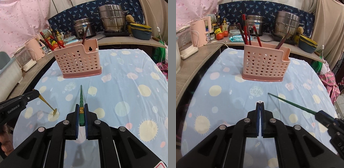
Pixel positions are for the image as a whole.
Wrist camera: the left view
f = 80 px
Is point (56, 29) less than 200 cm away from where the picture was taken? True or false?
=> True
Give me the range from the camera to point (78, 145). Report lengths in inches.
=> 6.5 in
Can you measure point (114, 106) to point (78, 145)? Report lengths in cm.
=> 15.0 cm
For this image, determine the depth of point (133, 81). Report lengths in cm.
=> 26.5 cm
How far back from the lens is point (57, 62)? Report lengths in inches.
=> 13.2 in
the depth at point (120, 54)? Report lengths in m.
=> 0.426 m
